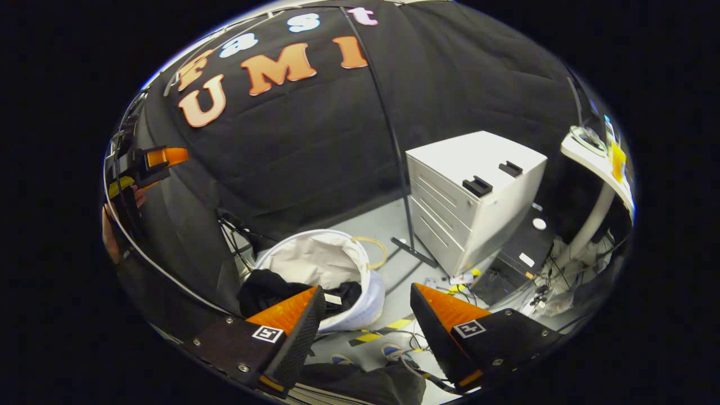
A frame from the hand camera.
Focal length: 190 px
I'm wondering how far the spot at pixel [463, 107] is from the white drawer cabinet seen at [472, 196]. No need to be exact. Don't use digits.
One hundred sixteen centimetres.
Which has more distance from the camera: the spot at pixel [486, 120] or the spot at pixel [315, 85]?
The spot at pixel [486, 120].
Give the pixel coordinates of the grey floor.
[388, 225]
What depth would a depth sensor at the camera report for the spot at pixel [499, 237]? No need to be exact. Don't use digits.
Sixty-eight centimetres.
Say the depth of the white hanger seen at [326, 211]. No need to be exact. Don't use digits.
Not in this picture.
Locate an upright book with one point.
Not in frame.
